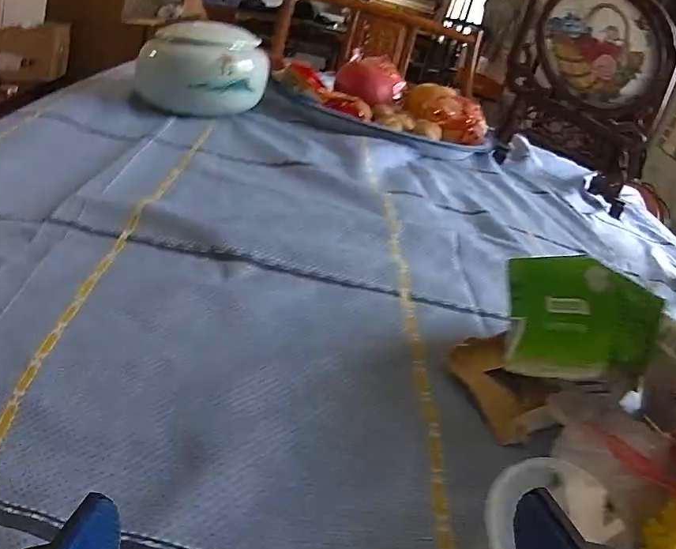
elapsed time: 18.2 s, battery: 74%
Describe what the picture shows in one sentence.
A table covered with a blue-grey cloth with yellow stripes holds a pale lidded jar, a platter of fruit and wrapped items, and a cluster of packaging with a green packet, with carved wooden furniture behind.

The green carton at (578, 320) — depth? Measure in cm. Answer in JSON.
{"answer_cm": 20.3}

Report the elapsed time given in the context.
18.2 s

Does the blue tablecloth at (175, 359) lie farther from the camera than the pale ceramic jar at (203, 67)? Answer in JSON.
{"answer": false}

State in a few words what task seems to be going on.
Possibly clearing items off a table

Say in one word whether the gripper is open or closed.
Open

